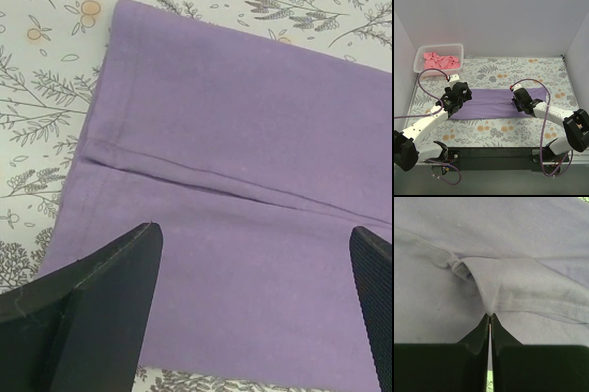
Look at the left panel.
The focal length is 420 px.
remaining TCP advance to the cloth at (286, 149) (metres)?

Estimated 0.128 m.

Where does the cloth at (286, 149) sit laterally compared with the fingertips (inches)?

My estimate is 0.9 in right.

